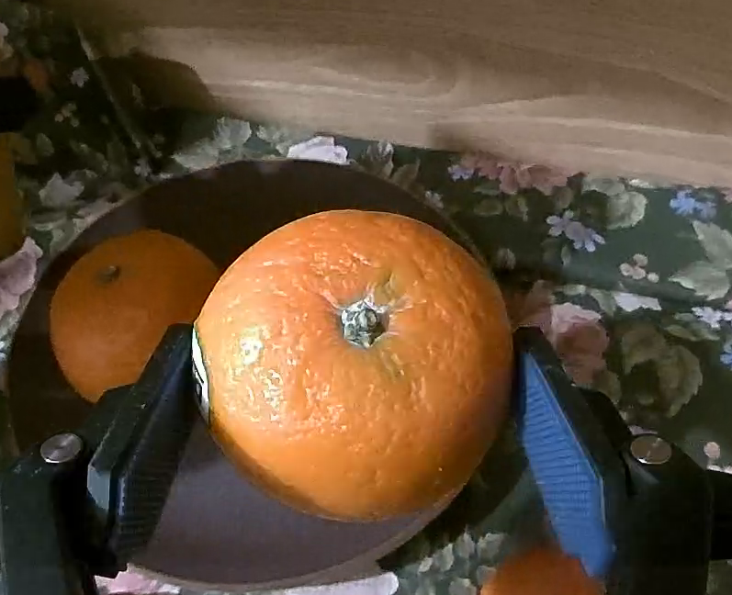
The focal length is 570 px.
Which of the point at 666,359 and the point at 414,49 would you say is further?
the point at 414,49

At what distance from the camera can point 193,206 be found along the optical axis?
0.256m

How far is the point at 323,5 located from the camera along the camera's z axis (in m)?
0.252

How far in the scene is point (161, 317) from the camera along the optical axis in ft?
0.550

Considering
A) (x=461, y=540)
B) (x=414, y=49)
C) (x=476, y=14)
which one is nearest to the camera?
(x=461, y=540)

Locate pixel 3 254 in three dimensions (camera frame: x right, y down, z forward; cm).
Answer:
(-14.0, -1.1, 18.8)

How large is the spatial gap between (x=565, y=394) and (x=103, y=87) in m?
0.299

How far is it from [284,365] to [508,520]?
0.410 feet

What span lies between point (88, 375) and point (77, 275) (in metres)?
0.035

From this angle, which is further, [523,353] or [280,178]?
[280,178]

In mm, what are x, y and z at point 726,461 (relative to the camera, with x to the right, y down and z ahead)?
(137, 69, 181)

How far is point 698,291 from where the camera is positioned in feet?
0.737

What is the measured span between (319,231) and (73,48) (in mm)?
252

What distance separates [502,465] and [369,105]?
0.640 feet

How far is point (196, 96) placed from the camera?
30.9 cm

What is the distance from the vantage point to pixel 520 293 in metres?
0.242

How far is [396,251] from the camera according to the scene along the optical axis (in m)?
0.100

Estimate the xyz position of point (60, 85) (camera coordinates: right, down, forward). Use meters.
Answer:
(-0.174, -0.113, 0.271)

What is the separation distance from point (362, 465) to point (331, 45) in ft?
0.781

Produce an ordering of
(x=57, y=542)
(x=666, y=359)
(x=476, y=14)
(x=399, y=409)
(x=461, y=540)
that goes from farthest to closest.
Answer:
(x=476, y=14) → (x=666, y=359) → (x=461, y=540) → (x=399, y=409) → (x=57, y=542)

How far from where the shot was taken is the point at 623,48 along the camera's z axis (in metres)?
0.229

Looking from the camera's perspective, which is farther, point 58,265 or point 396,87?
point 396,87

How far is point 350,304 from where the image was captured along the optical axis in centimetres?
9.4
